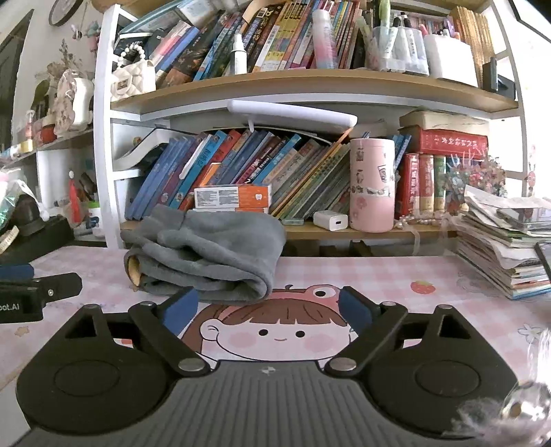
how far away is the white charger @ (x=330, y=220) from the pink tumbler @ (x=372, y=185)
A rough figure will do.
9 cm
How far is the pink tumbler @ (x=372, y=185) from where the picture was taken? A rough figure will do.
39 cm
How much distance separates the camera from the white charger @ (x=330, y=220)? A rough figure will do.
43 cm
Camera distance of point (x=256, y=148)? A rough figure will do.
48 cm
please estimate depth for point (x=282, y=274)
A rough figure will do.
37 cm
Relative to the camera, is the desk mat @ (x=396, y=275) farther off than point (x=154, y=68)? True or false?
False
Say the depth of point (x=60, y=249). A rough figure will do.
50 cm
